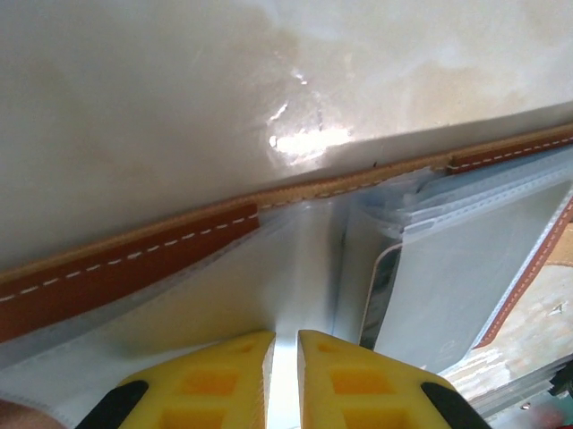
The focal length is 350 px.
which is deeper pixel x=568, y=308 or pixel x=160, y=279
Pixel x=568, y=308.
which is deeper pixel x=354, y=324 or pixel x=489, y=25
Pixel x=354, y=324.
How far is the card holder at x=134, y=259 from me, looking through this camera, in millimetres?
About 59 mm.
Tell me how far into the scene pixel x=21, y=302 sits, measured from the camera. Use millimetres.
About 56 mm.
